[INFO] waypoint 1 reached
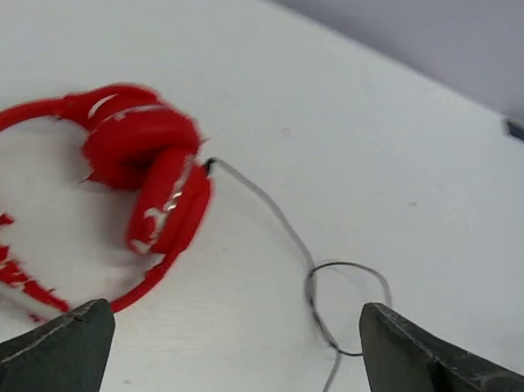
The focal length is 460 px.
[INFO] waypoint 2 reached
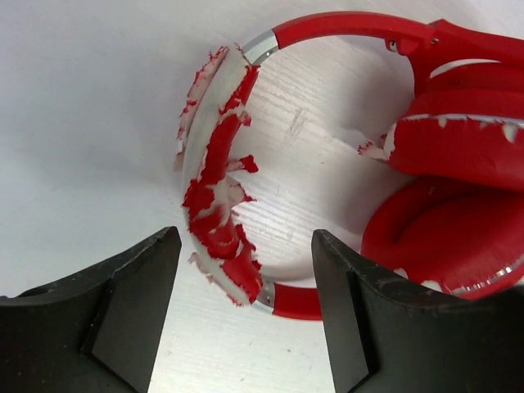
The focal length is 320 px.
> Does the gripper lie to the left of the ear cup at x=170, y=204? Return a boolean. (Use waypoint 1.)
false
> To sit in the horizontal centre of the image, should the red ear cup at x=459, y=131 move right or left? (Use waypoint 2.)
left
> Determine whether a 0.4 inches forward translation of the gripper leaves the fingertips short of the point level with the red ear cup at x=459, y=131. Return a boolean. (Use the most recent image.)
true
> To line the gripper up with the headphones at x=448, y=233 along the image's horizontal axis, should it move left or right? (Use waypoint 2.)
right
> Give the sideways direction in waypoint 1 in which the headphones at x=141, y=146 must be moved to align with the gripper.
right
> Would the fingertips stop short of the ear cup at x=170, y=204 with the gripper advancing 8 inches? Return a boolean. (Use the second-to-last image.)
false
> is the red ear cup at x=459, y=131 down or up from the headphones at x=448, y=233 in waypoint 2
up
